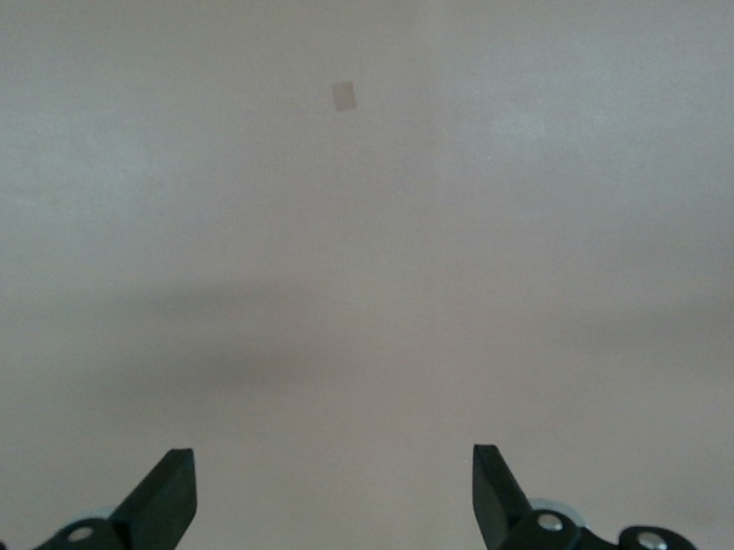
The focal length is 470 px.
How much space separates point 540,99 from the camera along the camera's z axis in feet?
1.71

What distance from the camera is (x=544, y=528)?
0.10 meters

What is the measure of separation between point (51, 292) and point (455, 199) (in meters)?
0.50

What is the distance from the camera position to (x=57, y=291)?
22.27 inches

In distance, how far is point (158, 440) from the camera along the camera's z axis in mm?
599

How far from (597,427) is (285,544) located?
0.44 meters

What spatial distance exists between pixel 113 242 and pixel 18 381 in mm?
223

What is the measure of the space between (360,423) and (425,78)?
1.372ft

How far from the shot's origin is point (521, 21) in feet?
1.67

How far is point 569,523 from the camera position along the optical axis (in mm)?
101

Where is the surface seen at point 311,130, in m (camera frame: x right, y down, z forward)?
(-0.063, -0.163, 0.531)

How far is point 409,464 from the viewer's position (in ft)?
1.97

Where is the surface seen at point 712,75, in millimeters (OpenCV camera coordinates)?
(381, -220, 515)

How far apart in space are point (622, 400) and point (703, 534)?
0.740ft

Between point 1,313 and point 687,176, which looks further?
point 1,313

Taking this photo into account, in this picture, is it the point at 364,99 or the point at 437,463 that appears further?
the point at 437,463

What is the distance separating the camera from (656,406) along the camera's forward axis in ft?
1.92

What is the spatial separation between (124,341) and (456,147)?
46.2 cm

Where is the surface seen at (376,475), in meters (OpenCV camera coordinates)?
(0.013, 0.260, 0.605)

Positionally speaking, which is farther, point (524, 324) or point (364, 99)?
point (524, 324)

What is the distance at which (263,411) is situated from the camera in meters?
0.59
